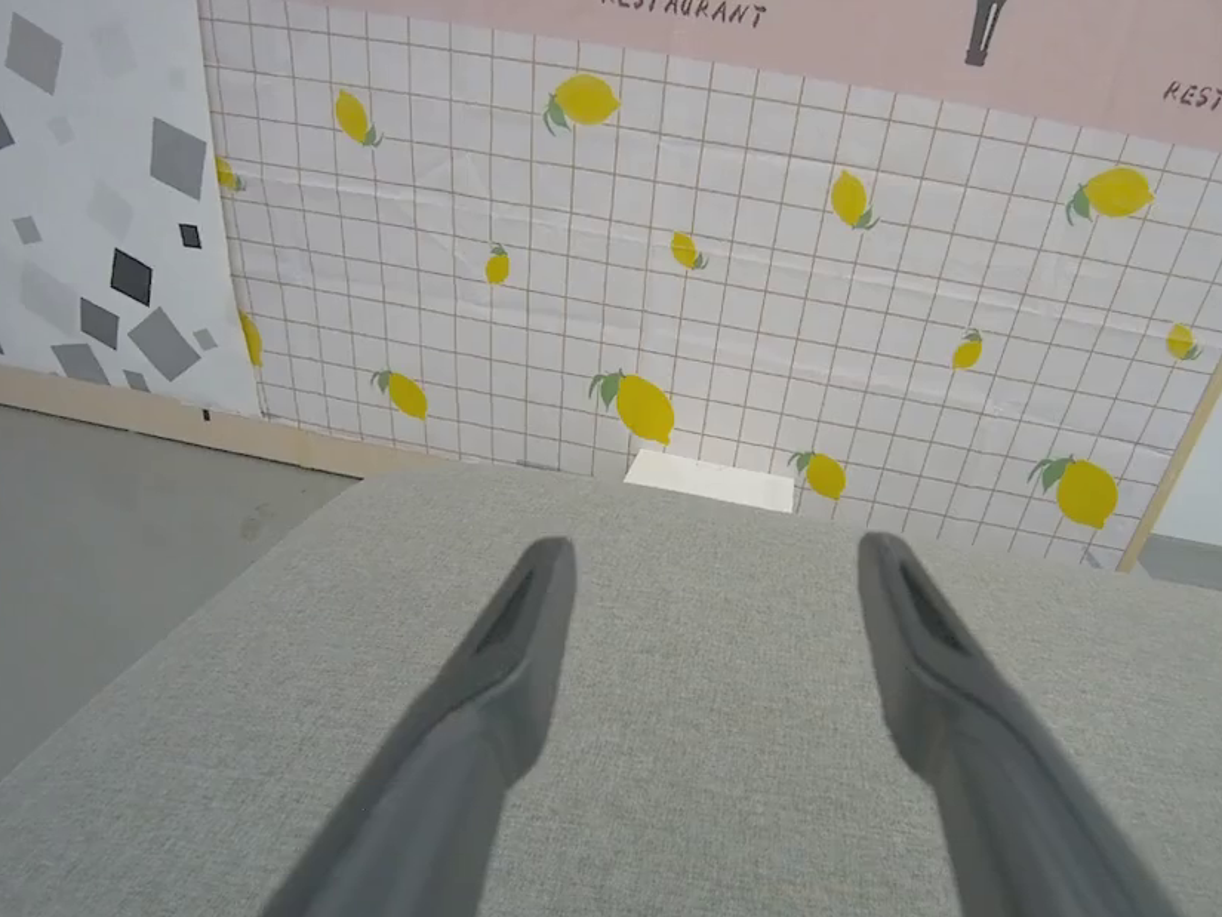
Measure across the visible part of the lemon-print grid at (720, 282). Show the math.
Real span ~ 121.0 cm
Edge pixels: (231, 200), (1211, 366)
Span in the image = sqrt((1211 - 231)**2 + (366 - 200)**2) = 994 px
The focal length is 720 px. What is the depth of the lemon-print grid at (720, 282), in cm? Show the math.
Depth = focal length * real span / span in the image = 720 * 121.0 / 994 = 87.6 cm
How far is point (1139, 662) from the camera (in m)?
0.362
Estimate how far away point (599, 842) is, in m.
0.243
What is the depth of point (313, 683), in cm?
29.7
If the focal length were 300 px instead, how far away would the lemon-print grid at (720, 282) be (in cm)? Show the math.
Depth = focal length * real span / span in the image = 300 * 121.0 / 994 = 36.5 cm
